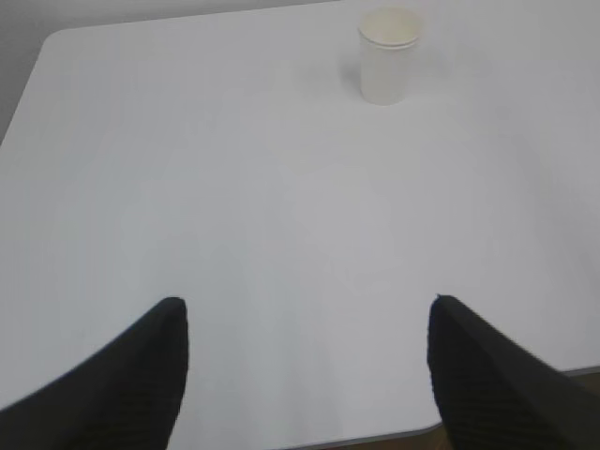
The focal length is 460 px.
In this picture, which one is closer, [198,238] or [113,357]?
[113,357]

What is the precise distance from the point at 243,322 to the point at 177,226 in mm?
122

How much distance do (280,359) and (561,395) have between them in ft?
0.99

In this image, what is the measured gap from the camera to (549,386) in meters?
0.08

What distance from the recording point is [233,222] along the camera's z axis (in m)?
0.44

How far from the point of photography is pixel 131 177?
1.594ft

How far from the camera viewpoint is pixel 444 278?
393 millimetres

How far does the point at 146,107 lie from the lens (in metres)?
0.56

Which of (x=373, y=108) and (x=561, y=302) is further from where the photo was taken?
(x=373, y=108)

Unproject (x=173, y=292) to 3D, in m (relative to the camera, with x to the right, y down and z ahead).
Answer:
(-0.109, 0.071, 0.399)

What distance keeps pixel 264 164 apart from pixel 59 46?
378 mm

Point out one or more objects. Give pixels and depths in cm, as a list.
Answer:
- cup (389, 55): 48.2 cm

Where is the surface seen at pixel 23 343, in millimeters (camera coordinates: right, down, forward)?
(-223, 108, 376)

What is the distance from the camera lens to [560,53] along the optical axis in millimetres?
575

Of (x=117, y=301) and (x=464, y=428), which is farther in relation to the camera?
(x=117, y=301)

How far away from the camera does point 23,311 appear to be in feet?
1.29

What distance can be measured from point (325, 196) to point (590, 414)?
0.39 m

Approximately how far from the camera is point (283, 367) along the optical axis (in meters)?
0.35
